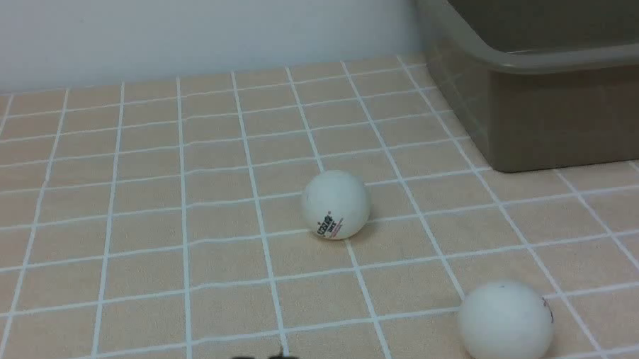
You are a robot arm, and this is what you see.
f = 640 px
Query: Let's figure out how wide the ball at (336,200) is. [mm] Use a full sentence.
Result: The real-world width of the ball at (336,200) is close to 39 mm.
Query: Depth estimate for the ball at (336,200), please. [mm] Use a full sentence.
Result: The depth of the ball at (336,200) is 354 mm.
